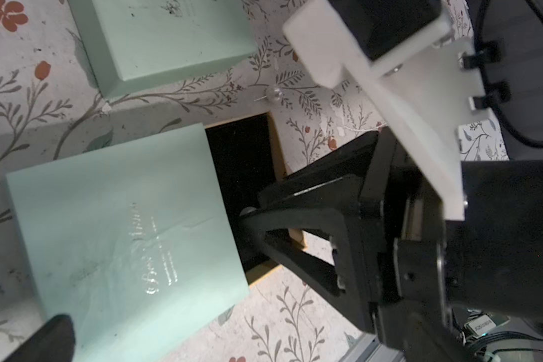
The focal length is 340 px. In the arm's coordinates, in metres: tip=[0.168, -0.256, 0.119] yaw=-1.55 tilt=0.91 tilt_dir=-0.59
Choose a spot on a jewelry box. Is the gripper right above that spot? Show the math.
Jewelry box: at (122, 255)
Spot straight below the gripper: (149, 295)
Error right in the picture ~ -0.013 m
Error up in the picture ~ 0.016 m
Picture right, in the arm's axes = (cos(yaw), sin(yaw)) = (cos(-1.55), sin(-1.55)) = (0.021, -1.000)
Picture up, in the arm's axes = (-sin(yaw), cos(yaw)) = (1.000, 0.021)
Move = error right * picture right + error up * picture up = -0.013 * (0.021, -1.000) + 0.016 * (1.000, 0.021) = (0.016, 0.013) m
New position = tip + move = (0.168, -0.256) + (0.016, 0.013) = (0.184, -0.243) m
Distance to move = sqrt(0.016**2 + 0.013**2) = 0.021 m
Lined up (within 0.02 m)? 0.021 >= 0.02, so no
